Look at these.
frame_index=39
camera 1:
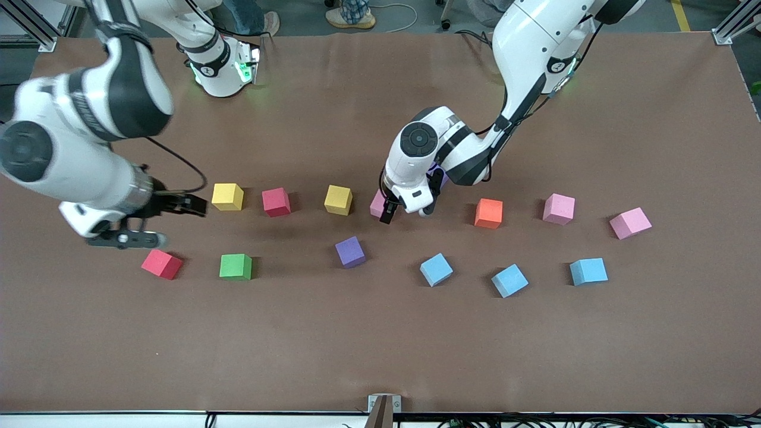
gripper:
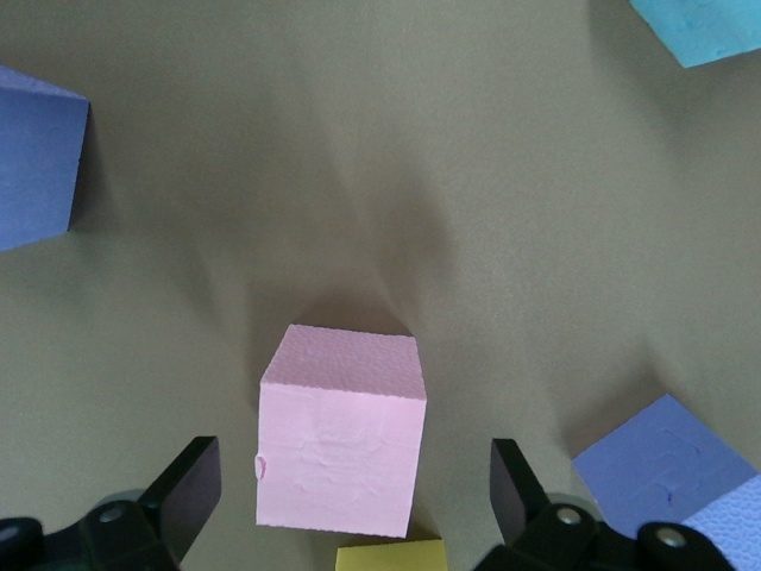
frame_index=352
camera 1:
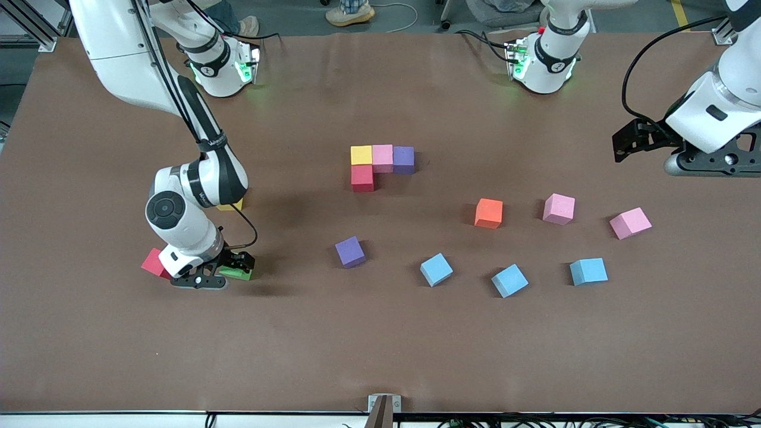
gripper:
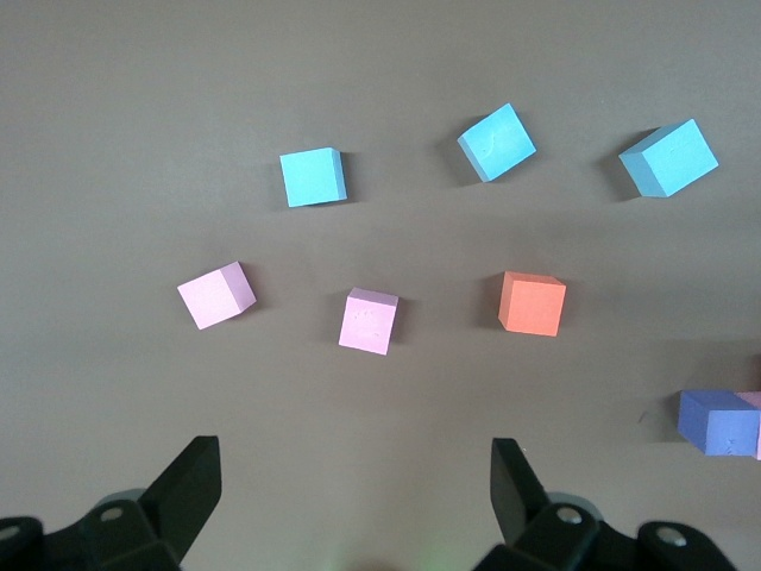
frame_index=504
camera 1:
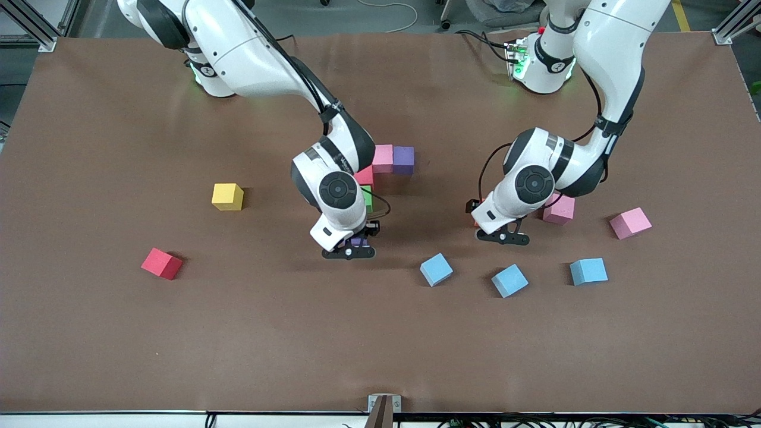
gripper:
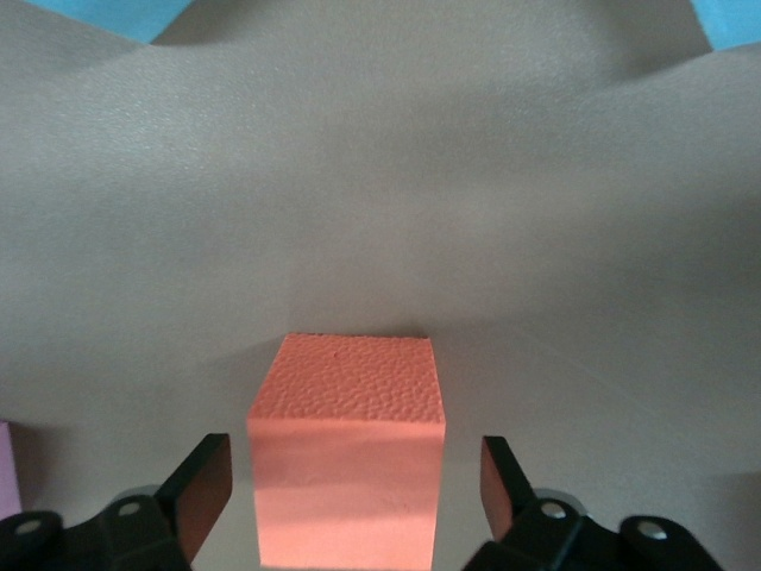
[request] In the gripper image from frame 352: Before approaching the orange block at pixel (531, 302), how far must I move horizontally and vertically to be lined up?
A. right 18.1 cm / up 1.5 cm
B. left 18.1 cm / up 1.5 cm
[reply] A
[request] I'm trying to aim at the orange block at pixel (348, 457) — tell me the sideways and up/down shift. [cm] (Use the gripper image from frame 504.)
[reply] left 0.1 cm / up 1.4 cm
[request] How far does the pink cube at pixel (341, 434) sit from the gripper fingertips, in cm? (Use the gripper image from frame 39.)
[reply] 1.3 cm
